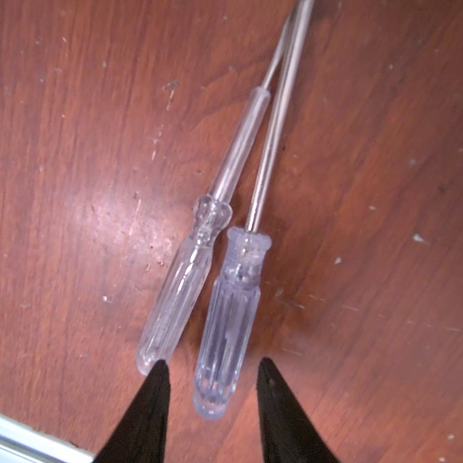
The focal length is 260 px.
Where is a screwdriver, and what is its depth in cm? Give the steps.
Position in the image: (188, 271)
Edges: (145, 374), (288, 27)
Apparent size = sqrt((288 - 145)^2 + (374 - 27)^2) = 375 px
Physical size: about 13.0 cm
Distance = focal length * physical size / apparent size = 260 * 13.0 / 375 = 9.0 cm
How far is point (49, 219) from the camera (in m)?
0.102
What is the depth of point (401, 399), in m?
0.109
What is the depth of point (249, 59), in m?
0.082
